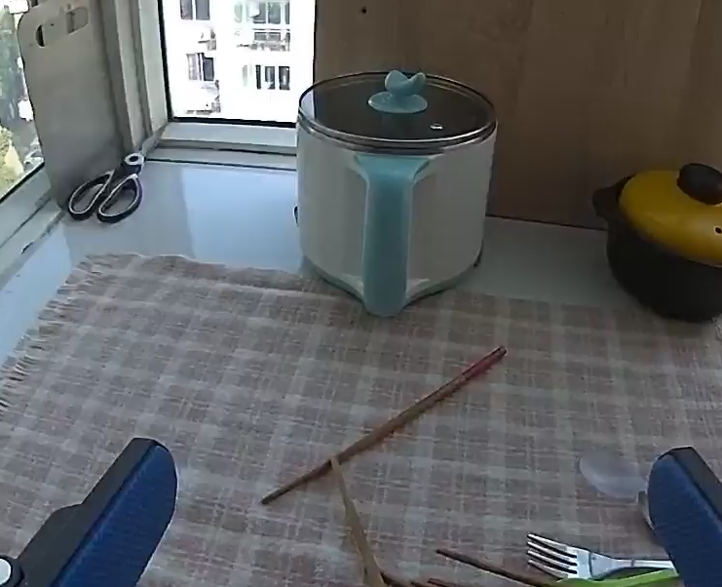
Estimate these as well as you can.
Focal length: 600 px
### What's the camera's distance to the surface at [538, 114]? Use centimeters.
56.3 cm

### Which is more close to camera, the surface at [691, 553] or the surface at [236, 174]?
the surface at [691, 553]

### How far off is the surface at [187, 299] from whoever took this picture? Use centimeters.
51.2 cm

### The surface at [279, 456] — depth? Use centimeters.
38.9 cm

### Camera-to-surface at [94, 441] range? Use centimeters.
39.0 cm

